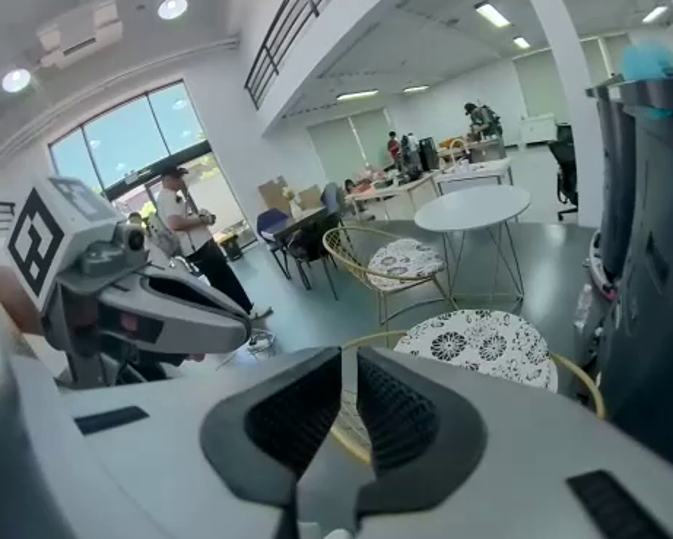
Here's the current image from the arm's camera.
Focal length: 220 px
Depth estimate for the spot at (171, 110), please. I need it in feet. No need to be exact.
10 ft.
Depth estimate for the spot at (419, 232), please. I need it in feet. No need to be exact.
8 ft.
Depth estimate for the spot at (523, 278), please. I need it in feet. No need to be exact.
4 ft.
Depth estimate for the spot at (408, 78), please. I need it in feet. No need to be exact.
12 ft.
